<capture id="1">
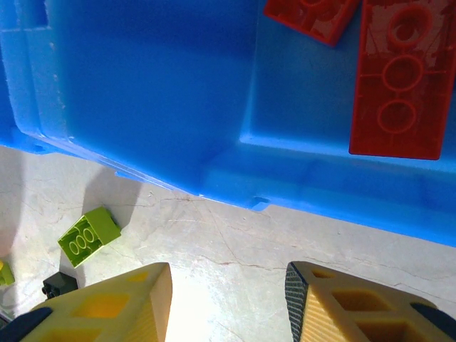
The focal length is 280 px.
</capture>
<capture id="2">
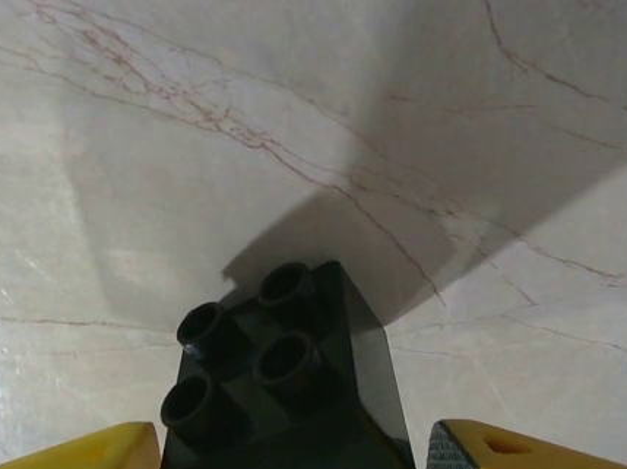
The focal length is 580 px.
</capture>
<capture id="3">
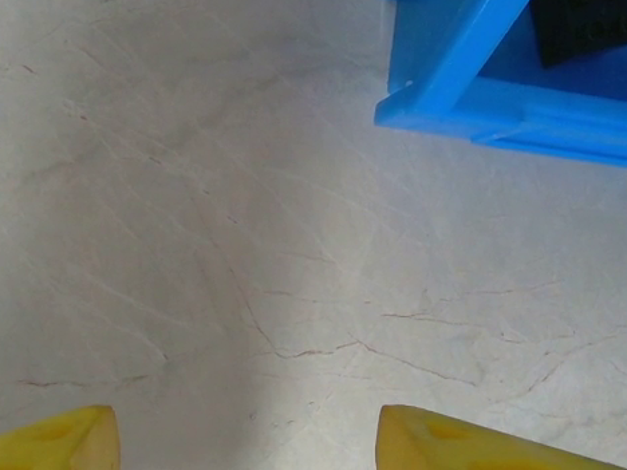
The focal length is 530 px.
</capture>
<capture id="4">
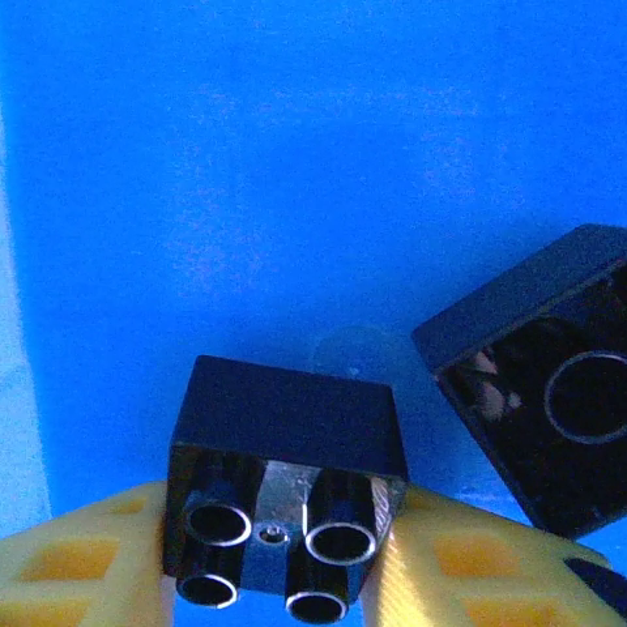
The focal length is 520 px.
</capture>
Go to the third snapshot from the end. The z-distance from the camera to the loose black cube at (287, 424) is 3.0 inches.
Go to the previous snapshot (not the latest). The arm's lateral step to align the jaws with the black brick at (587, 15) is 5.6 inches right.
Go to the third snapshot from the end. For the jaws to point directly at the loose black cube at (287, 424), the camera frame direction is up.
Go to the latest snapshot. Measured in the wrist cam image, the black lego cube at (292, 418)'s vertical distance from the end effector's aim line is 1.0 inches up.
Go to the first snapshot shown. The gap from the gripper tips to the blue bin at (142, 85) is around 2.6 inches.
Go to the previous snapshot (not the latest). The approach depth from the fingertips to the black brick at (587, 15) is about 6.5 inches.
